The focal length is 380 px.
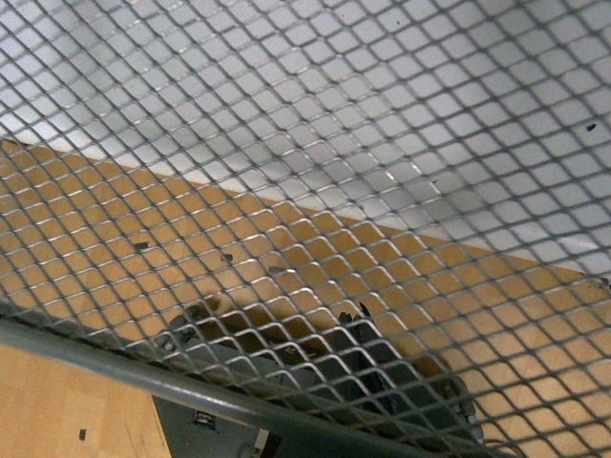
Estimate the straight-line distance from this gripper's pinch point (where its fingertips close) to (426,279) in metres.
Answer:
0.052

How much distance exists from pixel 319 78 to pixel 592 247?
11.6cm

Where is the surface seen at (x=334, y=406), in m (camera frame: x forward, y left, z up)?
(0.066, -0.005, -0.030)

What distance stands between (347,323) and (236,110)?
9.7 cm

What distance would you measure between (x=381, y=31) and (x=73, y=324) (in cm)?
13.4

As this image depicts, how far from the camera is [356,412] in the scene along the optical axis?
6.4cm

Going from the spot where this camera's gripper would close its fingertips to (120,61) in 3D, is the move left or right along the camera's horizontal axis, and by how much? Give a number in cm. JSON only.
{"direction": "left", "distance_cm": 8.1}

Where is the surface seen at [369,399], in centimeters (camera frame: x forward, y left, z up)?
(6.7, -1.1, -2.9)

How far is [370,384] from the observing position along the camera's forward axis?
7.4 cm

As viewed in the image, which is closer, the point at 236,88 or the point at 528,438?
the point at 528,438

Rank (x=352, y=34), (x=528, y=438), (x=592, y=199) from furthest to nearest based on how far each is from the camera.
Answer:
(x=352, y=34) > (x=592, y=199) > (x=528, y=438)

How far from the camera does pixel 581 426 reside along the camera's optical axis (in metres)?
0.096

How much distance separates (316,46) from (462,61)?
0.173 feet

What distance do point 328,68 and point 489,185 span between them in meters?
0.073

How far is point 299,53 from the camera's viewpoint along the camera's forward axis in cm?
14.1

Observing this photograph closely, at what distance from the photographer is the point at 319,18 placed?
0.458 ft

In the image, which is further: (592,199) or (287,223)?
(287,223)

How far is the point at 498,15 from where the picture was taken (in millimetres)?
130

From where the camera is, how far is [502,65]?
0.132 meters

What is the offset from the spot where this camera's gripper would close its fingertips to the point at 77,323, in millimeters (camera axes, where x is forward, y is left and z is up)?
(-15, 60, 2)

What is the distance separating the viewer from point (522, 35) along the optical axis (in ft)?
0.427

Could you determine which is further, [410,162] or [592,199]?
[410,162]

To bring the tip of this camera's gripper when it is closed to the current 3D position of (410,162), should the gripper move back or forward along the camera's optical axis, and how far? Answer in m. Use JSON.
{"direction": "forward", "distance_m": 0.032}

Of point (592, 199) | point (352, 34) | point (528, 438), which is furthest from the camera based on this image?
point (352, 34)

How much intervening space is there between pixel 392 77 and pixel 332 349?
10.3 cm

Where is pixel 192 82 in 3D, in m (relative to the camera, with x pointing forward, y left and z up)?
(0.148, 0.044, 0.059)

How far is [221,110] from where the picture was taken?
0.463 ft
